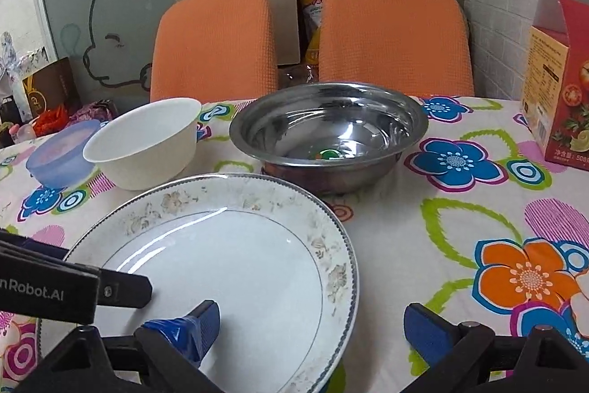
Edge to edge, how wide is the steel bowl at (329,138)?
Edge to edge, the steel bowl at (329,138) spans 13 cm.

Tell me the distance from the camera to the white bowl at (154,132).
By my estimate, the white bowl at (154,132) is 30 cm from the camera.

Is the rimmed plate at (252,243) or is the blue plastic bowl at (57,162) the farther one from the camera?
Depth comparison of the rimmed plate at (252,243) and the blue plastic bowl at (57,162): the farther is the blue plastic bowl.

Estimate how far the rimmed plate at (252,243) lies from the white bowl at (154,132) in the physical scene.
The direct distance between the white bowl at (154,132) and the rimmed plate at (252,243) works out to 19 cm.

In this picture, how far from the camera is the steel bowl at (329,138)?
From the lens, the steel bowl at (329,138) is about 27 cm away.

